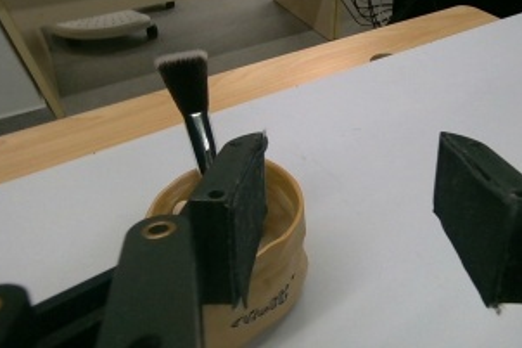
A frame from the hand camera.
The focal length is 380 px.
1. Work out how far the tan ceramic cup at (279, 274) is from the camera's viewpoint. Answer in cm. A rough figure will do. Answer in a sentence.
The tan ceramic cup at (279, 274) lies at roughly 19 cm from the camera.
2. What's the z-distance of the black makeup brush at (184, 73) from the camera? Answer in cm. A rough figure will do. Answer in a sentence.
By my estimate, the black makeup brush at (184, 73) is 18 cm from the camera.
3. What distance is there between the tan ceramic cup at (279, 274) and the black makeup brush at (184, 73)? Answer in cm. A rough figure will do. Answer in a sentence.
The black makeup brush at (184, 73) lies at a distance from the tan ceramic cup at (279, 274) of about 11 cm.
